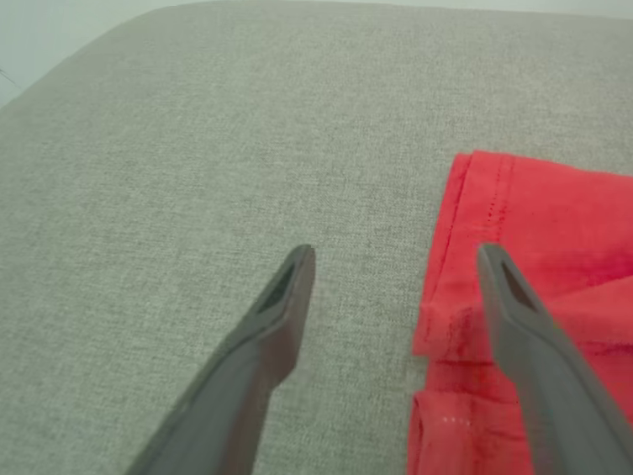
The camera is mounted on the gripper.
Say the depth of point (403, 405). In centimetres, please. 12.5 centimetres.
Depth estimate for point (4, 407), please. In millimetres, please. 154 millimetres.
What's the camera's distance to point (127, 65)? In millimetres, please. 309 millimetres.
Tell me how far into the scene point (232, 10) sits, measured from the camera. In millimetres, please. 361 millimetres.
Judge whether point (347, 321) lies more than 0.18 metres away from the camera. No.
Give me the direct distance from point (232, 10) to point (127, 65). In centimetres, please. 10.7 centimetres.
